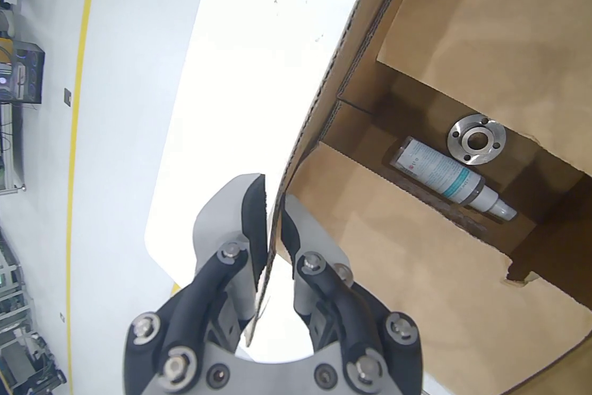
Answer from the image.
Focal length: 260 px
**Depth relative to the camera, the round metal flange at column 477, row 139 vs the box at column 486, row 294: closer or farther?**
farther

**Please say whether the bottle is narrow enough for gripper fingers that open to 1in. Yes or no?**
no

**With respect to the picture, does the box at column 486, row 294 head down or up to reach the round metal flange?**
up

